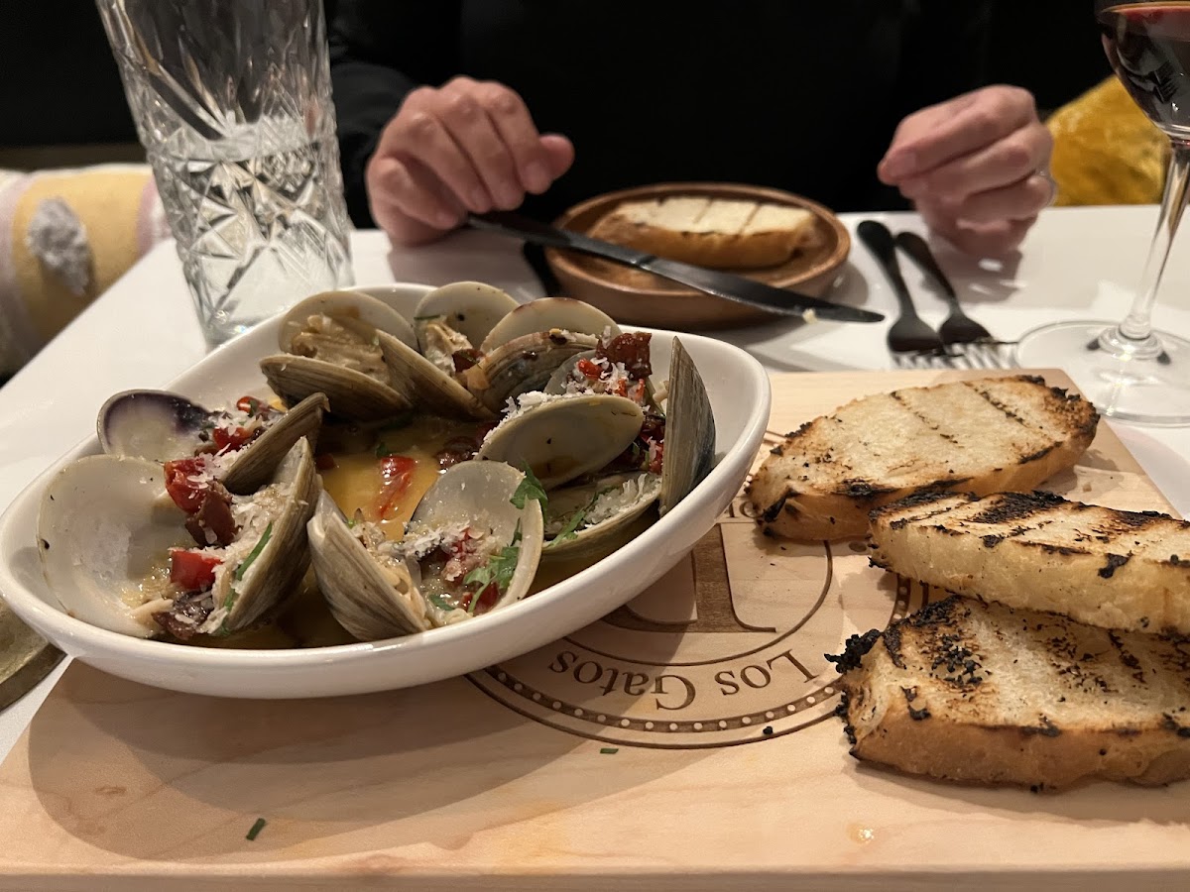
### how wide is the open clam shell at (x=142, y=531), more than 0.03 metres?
yep

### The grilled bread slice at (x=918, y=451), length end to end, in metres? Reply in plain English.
In the real world, the longest dimension of the grilled bread slice at (x=918, y=451) is about 0.130 metres.

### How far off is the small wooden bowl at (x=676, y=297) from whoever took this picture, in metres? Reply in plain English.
Seen from the camera, the small wooden bowl at (x=676, y=297) lies at a depth of 0.533 metres.

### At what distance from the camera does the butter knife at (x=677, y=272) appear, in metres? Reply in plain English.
The butter knife at (x=677, y=272) is at a depth of 0.551 metres.

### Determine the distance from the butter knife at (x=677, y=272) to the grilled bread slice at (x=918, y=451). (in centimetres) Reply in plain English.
The distance separating the butter knife at (x=677, y=272) and the grilled bread slice at (x=918, y=451) is roughly 17.3 centimetres.

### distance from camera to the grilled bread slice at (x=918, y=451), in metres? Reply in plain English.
The grilled bread slice at (x=918, y=451) sits 0.423 metres from the camera.

